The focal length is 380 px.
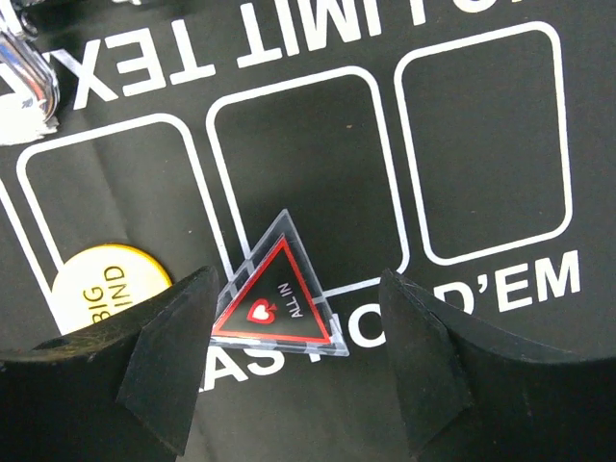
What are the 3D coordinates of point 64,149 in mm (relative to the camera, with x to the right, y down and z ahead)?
(-97, -32, 151)

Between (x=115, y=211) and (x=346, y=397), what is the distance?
0.453 ft

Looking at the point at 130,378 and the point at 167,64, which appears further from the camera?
the point at 167,64

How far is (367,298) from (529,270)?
0.259 feet

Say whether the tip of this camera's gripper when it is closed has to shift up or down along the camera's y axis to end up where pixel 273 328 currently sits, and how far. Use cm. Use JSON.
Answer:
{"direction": "down", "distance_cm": 2.5}

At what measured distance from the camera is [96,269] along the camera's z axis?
0.160m

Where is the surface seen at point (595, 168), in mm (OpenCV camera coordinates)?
(131, -28, 170)

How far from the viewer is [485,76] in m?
0.157

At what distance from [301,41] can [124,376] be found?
0.132 m

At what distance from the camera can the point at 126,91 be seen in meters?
0.148

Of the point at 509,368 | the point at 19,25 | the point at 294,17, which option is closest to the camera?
the point at 509,368

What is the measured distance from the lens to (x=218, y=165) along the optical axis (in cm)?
15.7

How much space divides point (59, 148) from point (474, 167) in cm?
17.3

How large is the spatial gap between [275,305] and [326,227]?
0.133ft

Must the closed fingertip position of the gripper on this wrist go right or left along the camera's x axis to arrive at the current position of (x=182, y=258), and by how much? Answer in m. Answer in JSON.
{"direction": "left", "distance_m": 0.051}

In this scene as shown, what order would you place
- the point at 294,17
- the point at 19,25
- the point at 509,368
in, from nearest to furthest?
the point at 509,368, the point at 19,25, the point at 294,17

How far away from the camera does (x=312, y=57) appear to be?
0.150 m

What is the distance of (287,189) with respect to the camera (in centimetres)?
16.1

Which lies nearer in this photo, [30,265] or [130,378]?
[130,378]

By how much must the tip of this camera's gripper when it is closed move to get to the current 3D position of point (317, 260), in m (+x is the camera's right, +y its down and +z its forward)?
(0.008, -0.005, 0.020)

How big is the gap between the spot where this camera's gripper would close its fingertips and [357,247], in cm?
3.4

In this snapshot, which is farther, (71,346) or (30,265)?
(30,265)

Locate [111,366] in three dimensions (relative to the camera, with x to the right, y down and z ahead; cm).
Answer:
(-3.5, 2.5, 6.8)

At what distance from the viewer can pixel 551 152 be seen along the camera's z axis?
0.166 meters

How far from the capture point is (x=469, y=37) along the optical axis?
15.3cm

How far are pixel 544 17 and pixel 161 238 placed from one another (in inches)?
7.23

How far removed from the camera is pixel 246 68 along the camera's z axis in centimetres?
14.9
